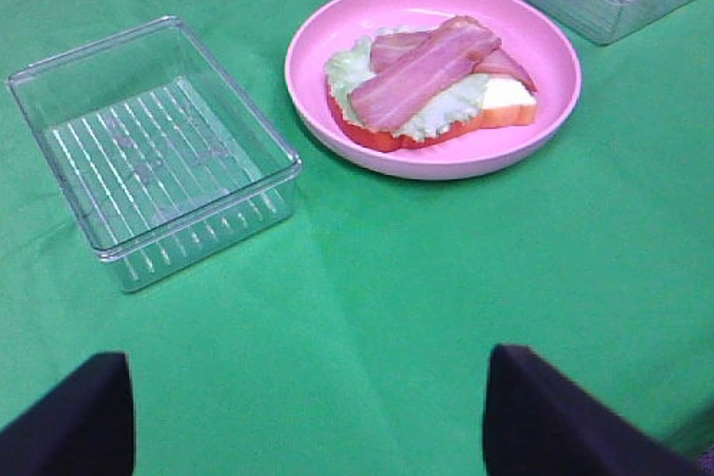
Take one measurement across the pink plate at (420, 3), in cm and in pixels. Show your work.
True size ≈ 20.8 cm
Opposite edges: (286, 78), (581, 78)
Size in pixels = 581 − 286 = 295 px
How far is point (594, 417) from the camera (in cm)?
9.2
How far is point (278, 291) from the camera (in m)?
0.43
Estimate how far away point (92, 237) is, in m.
0.40
